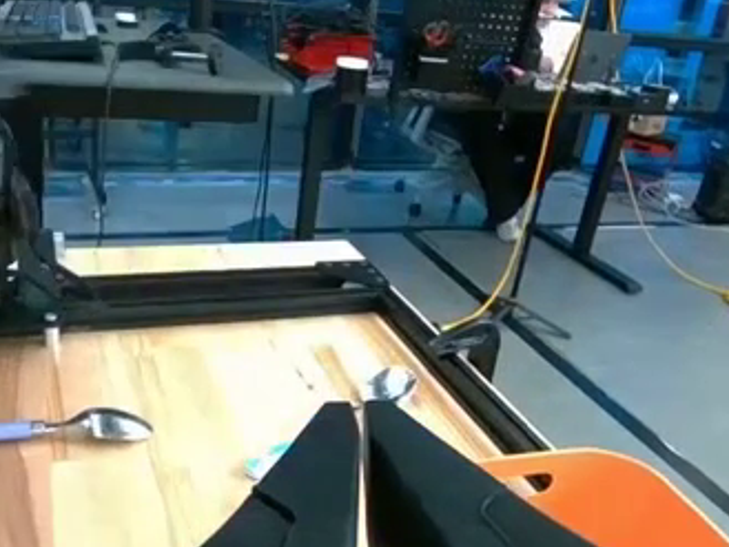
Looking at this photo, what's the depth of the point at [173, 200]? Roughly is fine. 326 cm
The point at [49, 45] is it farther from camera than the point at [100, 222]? Nope
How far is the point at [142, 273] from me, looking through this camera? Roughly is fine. 72 cm
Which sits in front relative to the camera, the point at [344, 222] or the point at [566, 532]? The point at [566, 532]
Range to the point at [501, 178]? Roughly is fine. 340 cm
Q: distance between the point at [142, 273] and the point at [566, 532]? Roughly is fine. 70 cm
